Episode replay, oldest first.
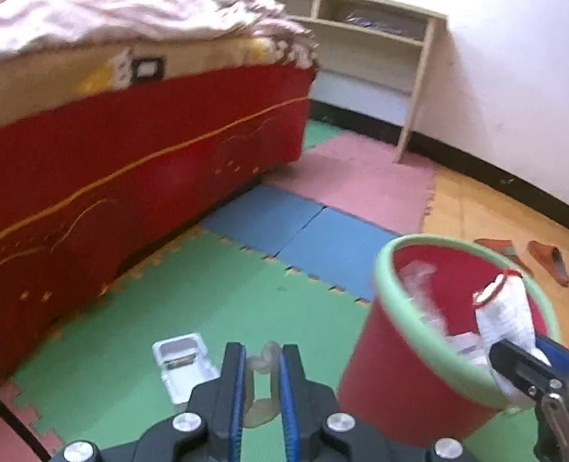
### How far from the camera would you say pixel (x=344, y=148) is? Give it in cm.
164.5cm

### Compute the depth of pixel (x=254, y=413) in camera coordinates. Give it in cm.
11.5cm

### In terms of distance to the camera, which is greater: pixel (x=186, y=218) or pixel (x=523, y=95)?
Pixel (x=523, y=95)

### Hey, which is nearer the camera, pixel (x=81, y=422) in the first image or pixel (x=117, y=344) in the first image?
Pixel (x=81, y=422) in the first image

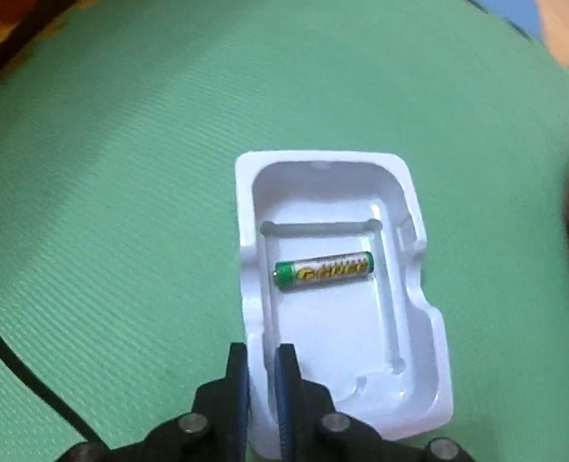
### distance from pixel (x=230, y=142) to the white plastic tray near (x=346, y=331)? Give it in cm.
11.2cm

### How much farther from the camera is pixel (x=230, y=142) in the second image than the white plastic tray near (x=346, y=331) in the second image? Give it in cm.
4.6cm

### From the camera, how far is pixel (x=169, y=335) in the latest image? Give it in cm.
14.0cm

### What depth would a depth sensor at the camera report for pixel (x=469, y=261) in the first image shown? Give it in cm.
44.4cm

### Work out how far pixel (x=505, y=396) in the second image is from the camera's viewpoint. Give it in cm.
13.4cm

